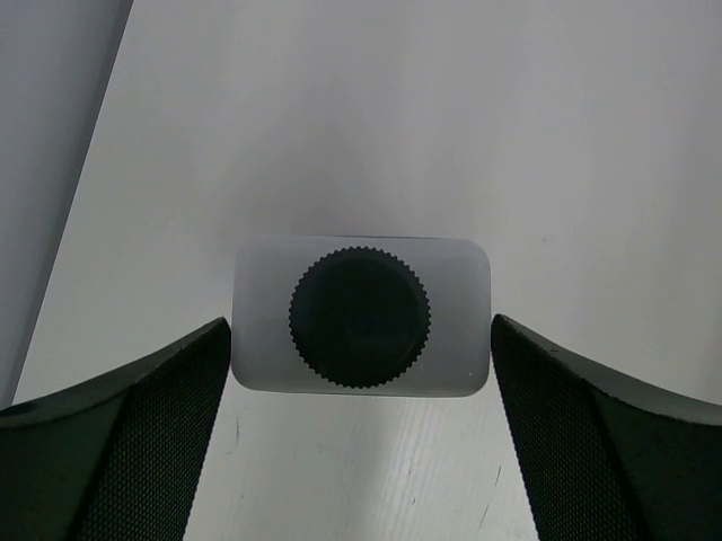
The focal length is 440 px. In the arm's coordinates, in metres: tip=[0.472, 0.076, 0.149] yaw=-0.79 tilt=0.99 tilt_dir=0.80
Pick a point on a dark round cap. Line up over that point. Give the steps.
Dark round cap: pixel (359, 318)
Spot straight below the gripper: (359, 326)
Gap right in the picture ≈ 0.001 m
Gap up in the picture ≈ 0.003 m
Picture right, in the arm's axes = (cos(yaw), sin(yaw)) = (cos(-0.79), sin(-0.79)) = (0.704, -0.710)
Picture up, in the arm's axes = (-sin(yaw), cos(yaw)) = (0.710, 0.704)
Move = gap right × picture right + gap up × picture up = 0.001 × (0.704, -0.710) + 0.003 × (0.710, 0.704) = (0.003, 0.001) m
Target = tip + move = (0.472, 0.076) + (0.003, 0.001) = (0.475, 0.077) m
Distance to move = √(0.003² + 0.001²) = 0.003 m
Already lined up (within 0.02 m)? 0.003 < 0.02, so yes
